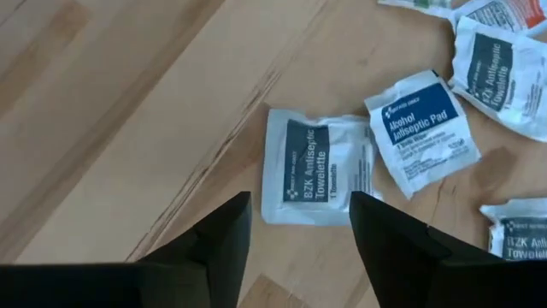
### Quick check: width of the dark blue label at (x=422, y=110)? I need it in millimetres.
18 millimetres

